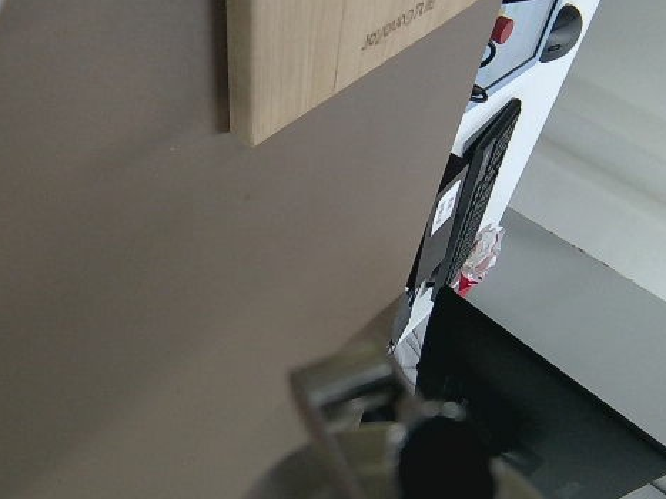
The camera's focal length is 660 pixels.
### hey which is further back, pixel (448, 255) or pixel (67, 288)
pixel (448, 255)

### Could you check which is nearer to the camera, pixel (411, 27) or pixel (0, 288)?
pixel (0, 288)

### What's the depth of pixel (194, 107) in this frame (cm)?
30.2 cm

### I'd like the distance from the camera to pixel (414, 230). (in cm)
69.1 cm

### How far does pixel (418, 217) lie from the point of view of this shot (cm)?
67.8 cm

